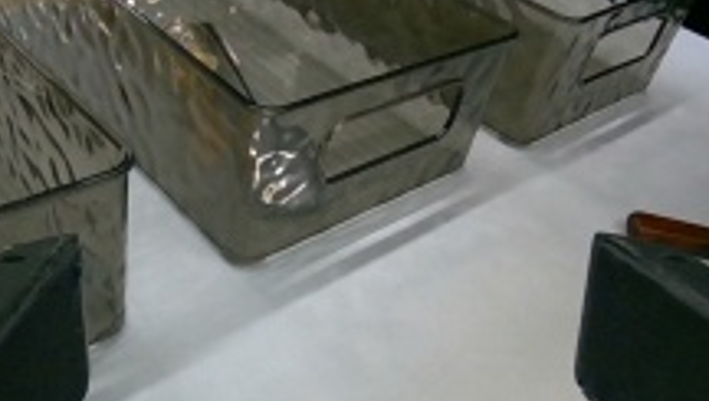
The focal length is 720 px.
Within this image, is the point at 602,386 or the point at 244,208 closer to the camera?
the point at 602,386

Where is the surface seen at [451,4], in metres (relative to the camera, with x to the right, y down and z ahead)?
(0.046, -0.094, 0.355)

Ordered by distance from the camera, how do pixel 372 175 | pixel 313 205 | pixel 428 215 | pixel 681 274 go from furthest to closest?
pixel 428 215, pixel 372 175, pixel 313 205, pixel 681 274

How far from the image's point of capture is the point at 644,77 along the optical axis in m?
0.48

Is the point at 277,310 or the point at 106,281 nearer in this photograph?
the point at 106,281

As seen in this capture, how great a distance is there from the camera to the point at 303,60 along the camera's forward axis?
43.3 centimetres

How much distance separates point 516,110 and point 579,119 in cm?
6.3

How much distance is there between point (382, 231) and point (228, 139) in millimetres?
96

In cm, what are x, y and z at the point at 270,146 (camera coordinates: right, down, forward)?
(-3.0, -1.9, 25.4)

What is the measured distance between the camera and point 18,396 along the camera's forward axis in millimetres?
72

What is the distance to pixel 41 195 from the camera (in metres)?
0.19

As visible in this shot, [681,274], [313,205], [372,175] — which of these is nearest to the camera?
[681,274]

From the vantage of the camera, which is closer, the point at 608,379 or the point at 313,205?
the point at 608,379

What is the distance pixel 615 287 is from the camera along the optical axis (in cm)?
9.4

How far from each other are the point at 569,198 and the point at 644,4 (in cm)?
11.9

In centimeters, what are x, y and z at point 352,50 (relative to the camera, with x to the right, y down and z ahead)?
(-0.2, -8.5, 41.5)

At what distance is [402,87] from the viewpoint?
288 millimetres

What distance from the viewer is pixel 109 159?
8.58 inches

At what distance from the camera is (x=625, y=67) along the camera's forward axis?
0.44 metres

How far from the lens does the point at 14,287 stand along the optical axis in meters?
0.08

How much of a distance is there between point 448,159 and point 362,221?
0.195 feet

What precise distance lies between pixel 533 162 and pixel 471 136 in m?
0.05
